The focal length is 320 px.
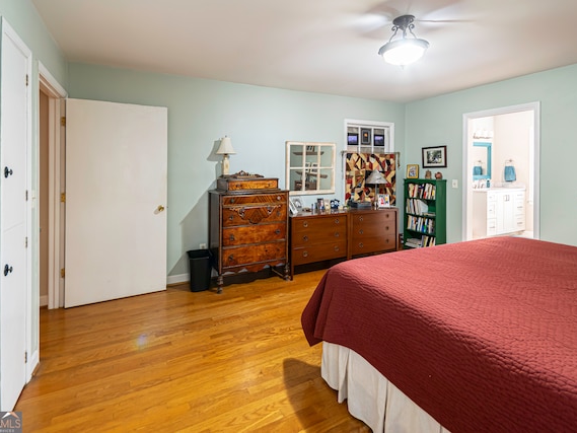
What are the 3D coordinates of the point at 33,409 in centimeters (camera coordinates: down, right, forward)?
(108, -142, 178)

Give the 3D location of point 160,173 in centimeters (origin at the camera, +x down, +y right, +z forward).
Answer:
(-47, -141, 353)

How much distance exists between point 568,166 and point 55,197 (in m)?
5.34

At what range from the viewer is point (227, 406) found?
6.02ft

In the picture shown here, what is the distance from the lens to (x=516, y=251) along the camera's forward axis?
7.56 feet

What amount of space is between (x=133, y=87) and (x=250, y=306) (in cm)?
269

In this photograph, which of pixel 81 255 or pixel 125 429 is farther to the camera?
pixel 81 255

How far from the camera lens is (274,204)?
3.79m

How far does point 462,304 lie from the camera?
1.40 metres

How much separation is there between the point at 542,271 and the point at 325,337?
50.4 inches

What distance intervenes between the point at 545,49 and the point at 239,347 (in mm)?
3767

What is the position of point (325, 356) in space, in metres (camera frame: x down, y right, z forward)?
(0.87, 0.23, 2.02)

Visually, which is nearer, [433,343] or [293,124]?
[433,343]

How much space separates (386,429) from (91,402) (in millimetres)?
1633

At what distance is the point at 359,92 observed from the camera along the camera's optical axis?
183 inches

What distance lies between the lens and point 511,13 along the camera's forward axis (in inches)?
92.4

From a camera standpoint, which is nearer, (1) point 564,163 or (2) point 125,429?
(2) point 125,429

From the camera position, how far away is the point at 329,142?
15.7 feet

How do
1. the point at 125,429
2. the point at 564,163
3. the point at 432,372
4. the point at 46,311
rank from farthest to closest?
the point at 564,163 > the point at 46,311 > the point at 125,429 > the point at 432,372

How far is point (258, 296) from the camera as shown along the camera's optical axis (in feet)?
11.6

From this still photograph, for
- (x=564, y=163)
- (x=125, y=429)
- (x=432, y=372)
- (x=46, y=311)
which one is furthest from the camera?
(x=564, y=163)

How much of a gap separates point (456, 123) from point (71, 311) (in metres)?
5.25

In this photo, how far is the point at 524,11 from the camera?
2321 millimetres
